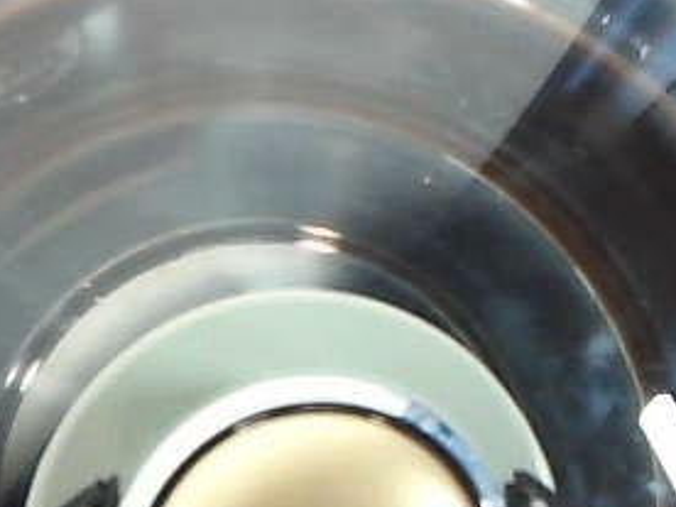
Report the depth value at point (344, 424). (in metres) ~0.10m
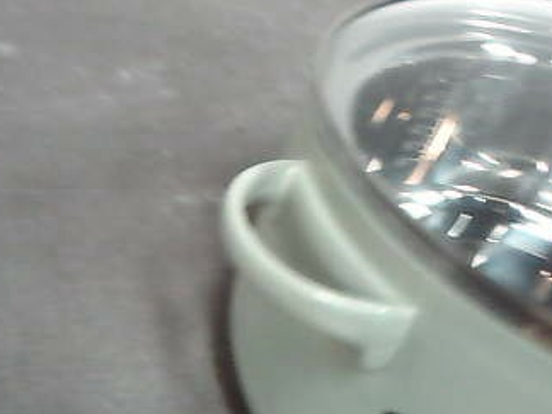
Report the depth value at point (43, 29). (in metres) ~0.54m
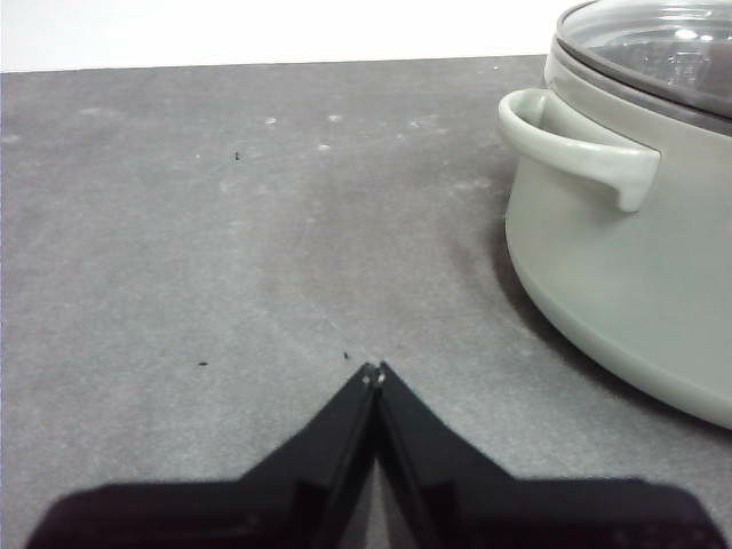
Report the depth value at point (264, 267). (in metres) ~0.33m
